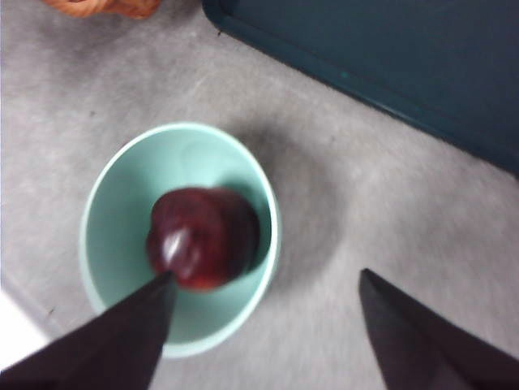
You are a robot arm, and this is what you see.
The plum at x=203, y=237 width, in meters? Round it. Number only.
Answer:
0.06
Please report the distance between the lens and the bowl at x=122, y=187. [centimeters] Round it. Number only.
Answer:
23
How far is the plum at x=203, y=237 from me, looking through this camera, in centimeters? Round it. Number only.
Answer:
19
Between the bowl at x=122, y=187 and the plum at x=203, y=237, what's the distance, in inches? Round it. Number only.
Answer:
3
